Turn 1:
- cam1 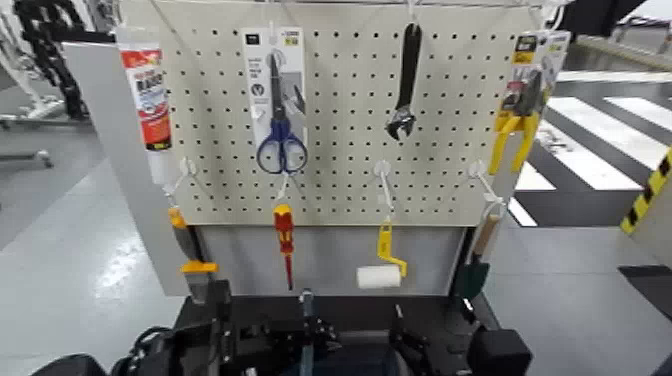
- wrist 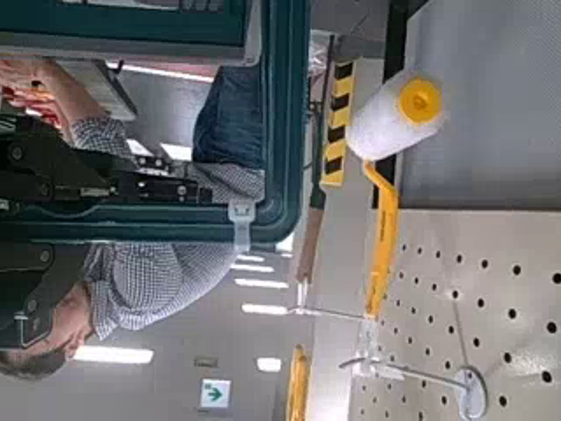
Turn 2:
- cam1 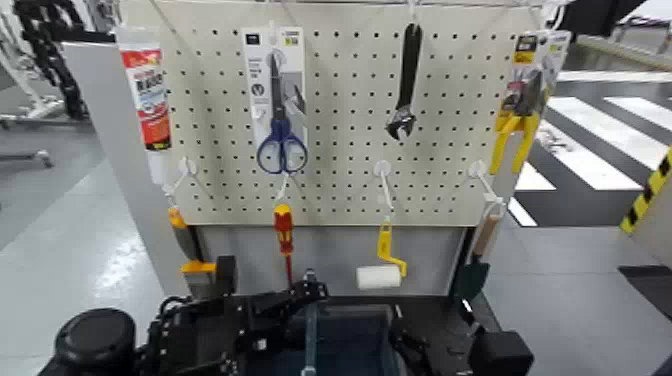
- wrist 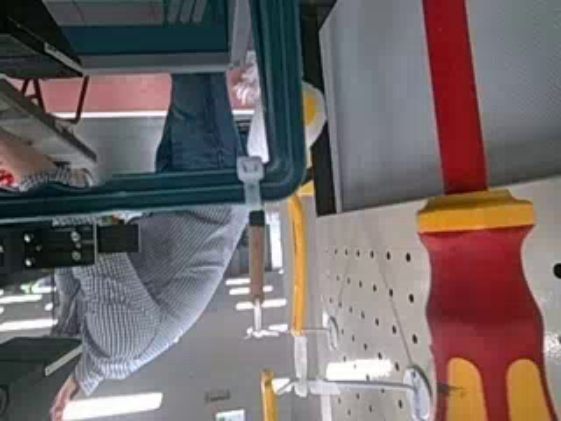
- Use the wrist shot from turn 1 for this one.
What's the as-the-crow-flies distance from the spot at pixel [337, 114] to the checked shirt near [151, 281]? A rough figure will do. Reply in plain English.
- The distance is about 6ft.
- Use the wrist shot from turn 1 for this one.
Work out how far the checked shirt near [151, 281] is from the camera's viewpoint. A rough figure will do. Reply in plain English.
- Maybe 3ft.
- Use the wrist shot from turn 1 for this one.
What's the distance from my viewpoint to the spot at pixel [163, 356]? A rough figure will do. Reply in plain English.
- 11ft from the camera.
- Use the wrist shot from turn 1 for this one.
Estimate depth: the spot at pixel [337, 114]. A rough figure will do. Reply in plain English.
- Maybe 7ft.
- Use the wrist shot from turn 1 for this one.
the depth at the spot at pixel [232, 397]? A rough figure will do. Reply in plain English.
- It's 11ft away.
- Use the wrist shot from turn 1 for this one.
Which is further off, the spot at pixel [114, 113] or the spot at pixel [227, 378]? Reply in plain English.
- The more distant is the spot at pixel [227, 378].
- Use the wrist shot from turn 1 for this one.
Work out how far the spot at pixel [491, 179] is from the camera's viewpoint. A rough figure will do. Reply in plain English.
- 1ft from the camera.
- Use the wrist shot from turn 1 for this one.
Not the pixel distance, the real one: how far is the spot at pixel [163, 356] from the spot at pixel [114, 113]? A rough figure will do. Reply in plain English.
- My estimate is 9ft.
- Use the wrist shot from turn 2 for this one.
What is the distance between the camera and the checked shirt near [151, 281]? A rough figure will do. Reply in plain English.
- Around 3ft.
